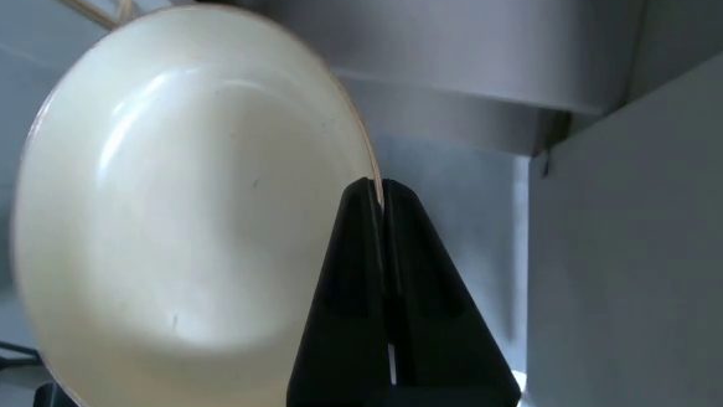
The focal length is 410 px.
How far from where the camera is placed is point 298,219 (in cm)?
16.4

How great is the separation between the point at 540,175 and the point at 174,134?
59.9 cm

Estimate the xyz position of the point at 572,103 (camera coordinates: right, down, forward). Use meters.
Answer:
(0.225, -0.107, 0.437)

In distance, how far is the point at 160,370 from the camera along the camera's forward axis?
16.5 centimetres

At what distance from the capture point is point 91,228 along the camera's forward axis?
0.172m

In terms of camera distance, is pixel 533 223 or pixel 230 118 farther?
pixel 533 223

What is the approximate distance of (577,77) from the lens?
0.437 m

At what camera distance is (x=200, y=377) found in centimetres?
16.6

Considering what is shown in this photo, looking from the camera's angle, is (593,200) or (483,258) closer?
(593,200)

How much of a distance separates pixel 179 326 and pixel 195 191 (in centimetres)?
5.9

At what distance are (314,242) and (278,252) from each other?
0.017 meters

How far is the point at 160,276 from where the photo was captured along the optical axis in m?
0.174

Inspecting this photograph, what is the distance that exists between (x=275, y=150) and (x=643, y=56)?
0.417 m

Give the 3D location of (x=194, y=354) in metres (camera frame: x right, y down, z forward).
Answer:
(-0.071, 0.064, 0.169)

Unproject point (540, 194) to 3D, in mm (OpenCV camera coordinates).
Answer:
(281, -15, 646)

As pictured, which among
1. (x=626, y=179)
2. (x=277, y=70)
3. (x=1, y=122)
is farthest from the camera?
(x=1, y=122)

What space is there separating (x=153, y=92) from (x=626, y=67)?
455 mm

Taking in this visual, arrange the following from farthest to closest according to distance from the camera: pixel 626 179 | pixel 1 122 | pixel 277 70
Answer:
pixel 1 122 > pixel 626 179 > pixel 277 70

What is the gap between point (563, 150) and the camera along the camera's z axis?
55.0cm

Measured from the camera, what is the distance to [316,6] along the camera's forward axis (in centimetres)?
50.9

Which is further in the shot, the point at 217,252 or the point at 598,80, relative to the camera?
the point at 598,80

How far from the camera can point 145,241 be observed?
0.175 meters

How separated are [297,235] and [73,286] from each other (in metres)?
0.097
